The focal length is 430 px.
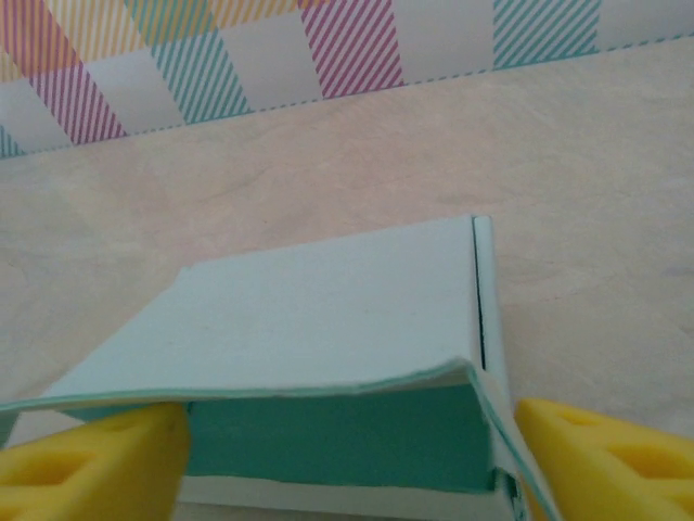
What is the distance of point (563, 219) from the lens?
23.6cm

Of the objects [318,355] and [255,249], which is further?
[255,249]

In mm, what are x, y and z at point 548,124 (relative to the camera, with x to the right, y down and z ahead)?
(149, -99, 305)

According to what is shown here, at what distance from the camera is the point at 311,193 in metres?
0.316

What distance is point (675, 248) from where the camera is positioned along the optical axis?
0.206m

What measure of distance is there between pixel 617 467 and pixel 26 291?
0.380 meters

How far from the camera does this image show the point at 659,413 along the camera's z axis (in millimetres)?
156

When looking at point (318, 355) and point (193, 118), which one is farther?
point (193, 118)

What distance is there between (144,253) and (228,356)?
23.5 cm

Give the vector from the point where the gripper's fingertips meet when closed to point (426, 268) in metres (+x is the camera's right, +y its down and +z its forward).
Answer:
(0.027, -0.033, 0.050)

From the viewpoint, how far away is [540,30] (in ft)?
1.256

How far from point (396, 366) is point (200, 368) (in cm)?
5.1

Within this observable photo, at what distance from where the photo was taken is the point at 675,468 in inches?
2.72

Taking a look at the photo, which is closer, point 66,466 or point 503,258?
point 66,466

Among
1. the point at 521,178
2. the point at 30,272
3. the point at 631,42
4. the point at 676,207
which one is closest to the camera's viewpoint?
the point at 676,207

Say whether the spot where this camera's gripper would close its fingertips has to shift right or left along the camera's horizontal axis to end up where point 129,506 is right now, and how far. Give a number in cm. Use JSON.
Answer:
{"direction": "left", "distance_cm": 3.9}

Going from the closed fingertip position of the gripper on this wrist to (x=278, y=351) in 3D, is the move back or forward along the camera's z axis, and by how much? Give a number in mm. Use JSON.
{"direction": "forward", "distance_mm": 19}

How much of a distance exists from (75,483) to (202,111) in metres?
0.495

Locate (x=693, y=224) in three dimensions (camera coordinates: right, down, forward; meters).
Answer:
(0.177, -0.019, 0.213)

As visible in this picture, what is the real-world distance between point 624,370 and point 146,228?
1.072 feet

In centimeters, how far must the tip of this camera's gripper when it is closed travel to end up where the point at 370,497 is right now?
8.3

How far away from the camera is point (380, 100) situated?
398 millimetres

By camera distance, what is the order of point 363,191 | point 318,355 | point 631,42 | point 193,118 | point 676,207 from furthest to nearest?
1. point 193,118
2. point 631,42
3. point 363,191
4. point 676,207
5. point 318,355

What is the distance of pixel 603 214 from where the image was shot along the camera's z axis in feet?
0.760

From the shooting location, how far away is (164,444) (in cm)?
8.7

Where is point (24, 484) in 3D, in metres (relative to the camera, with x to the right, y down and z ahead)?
(-0.051, 0.035, 0.067)

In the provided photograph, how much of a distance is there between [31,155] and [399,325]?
1.984ft
